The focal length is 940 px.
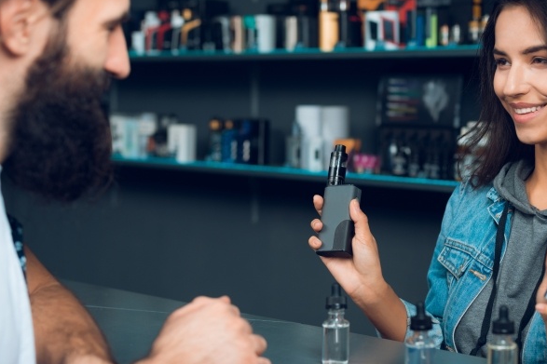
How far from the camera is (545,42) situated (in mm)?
1753

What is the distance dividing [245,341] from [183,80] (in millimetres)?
3302

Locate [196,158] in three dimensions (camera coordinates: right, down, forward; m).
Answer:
(-0.33, -0.10, 4.11)

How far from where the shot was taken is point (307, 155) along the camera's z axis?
358 centimetres

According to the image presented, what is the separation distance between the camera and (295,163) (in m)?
3.64

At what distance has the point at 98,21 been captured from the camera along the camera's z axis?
1142 millimetres

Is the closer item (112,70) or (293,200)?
(112,70)

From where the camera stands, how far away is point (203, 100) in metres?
4.33

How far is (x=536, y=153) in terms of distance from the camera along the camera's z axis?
1.87 m

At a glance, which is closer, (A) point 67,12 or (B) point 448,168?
(A) point 67,12

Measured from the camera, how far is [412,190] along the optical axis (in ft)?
11.8

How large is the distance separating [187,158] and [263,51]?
632 mm

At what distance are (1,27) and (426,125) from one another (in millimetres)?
2350

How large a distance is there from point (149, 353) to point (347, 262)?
0.64 m

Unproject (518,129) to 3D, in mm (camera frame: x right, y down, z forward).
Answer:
(478, -102, 1805)

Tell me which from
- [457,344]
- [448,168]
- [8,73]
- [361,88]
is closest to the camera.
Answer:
[8,73]

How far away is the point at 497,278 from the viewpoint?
177 centimetres

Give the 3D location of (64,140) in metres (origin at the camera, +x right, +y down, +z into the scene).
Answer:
(-0.25, -0.05, 1.15)

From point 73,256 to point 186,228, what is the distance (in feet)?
2.45

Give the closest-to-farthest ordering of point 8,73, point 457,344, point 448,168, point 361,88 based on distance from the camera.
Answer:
point 8,73 < point 457,344 < point 448,168 < point 361,88

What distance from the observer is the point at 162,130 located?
411cm

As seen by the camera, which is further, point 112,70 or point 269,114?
point 269,114

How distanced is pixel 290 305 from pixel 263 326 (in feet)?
8.07
